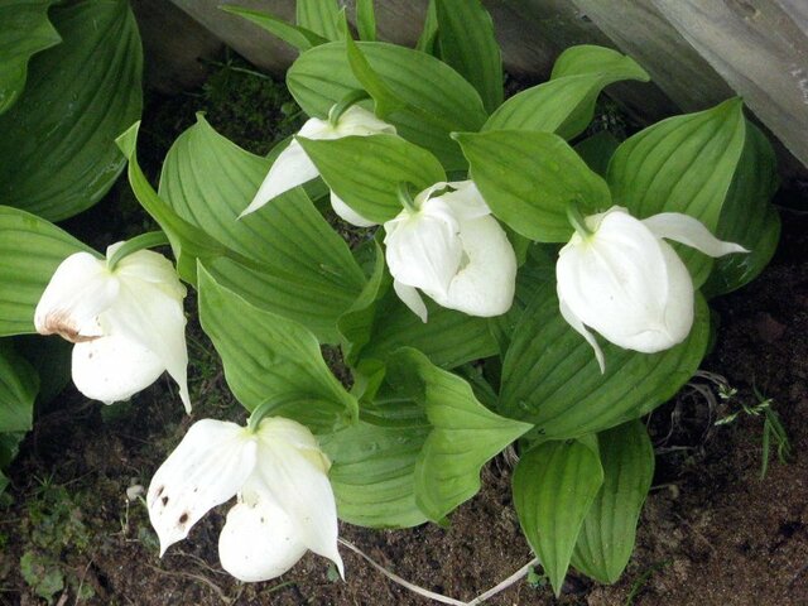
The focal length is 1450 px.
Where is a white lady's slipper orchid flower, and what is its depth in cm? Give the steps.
Position in the image: (260, 493)
Opposite edges: (159, 470), (336, 518)
Span in the image = √((336 − 159)² + (518 − 470)²) = 183 px
Real span ≈ 7.8 cm
Depth = focal length × real span / span in the image = 1450 × 7.8 / 183 = 61.8 cm
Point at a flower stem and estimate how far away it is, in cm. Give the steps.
Position in the image: (138, 246)
Opposite edges: (106, 261), (164, 234)
Span in the image = √((164 − 106)² + (261 − 234)²) = 64 px
Real span ≈ 3.0 cm
Depth = focal length × real span / span in the image = 1450 × 3.0 / 64 = 68.0 cm
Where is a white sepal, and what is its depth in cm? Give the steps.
Position in the image: (299, 484)
Opposite edges: (272, 418), (344, 577)
Span in the image = √((344 − 272)² + (577 − 418)²) = 175 px
Real span ≈ 7.4 cm
Depth = focal length × real span / span in the image = 1450 × 7.4 / 175 = 61.3 cm
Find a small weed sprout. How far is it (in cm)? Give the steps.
Position in the image: (768, 426)
Opposite edges: (732, 388), (788, 461)
Span in the image = √((788 − 732)² + (461 − 388)²) = 92 px
Real span ≈ 4.8 cm
Depth = focal length × real span / span in the image = 1450 × 4.8 / 92 = 75.7 cm
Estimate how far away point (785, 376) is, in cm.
76.2
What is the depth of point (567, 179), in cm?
63.6
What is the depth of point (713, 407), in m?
0.772
